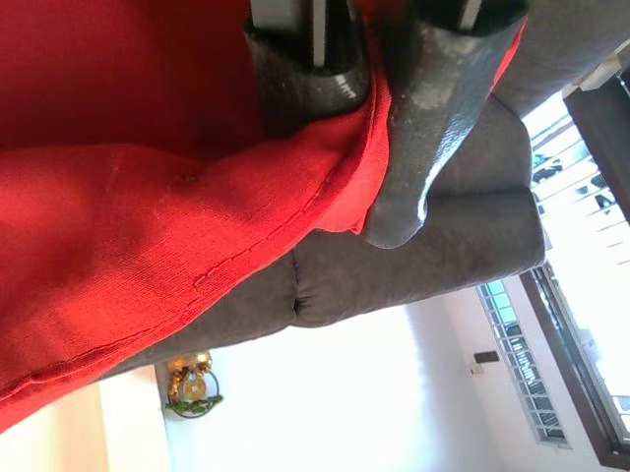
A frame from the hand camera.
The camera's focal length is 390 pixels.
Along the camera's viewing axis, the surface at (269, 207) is 0.058 metres out.
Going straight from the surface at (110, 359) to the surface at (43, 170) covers 0.039 metres.
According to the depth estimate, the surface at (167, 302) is 0.063 metres from the camera.
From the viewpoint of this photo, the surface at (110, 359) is 0.068 metres away.
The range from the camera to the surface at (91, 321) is 0.067 metres.
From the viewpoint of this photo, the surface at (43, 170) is 0.075 metres away.
